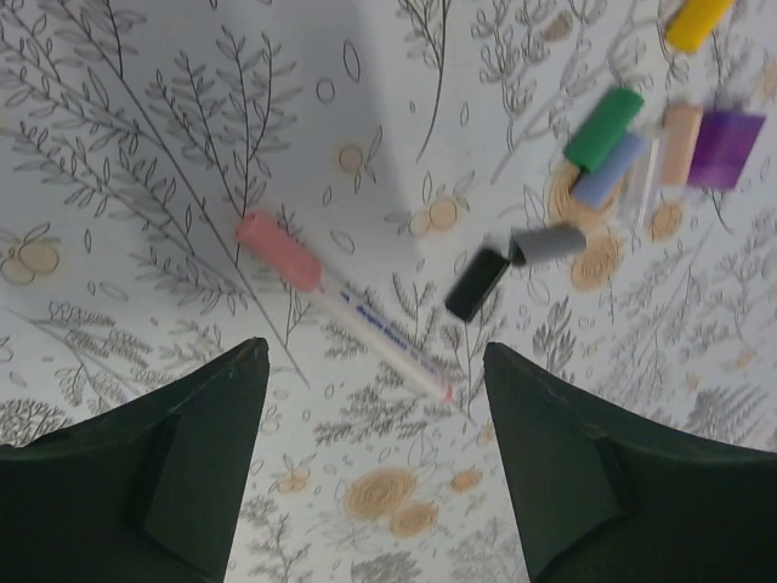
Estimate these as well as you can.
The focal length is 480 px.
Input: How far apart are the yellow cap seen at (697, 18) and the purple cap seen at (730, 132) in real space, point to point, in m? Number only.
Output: 0.051
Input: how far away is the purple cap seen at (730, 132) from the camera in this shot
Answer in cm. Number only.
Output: 18.9
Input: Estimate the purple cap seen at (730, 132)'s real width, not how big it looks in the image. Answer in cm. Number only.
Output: 2.1
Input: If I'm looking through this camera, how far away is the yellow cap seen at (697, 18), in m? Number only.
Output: 0.163
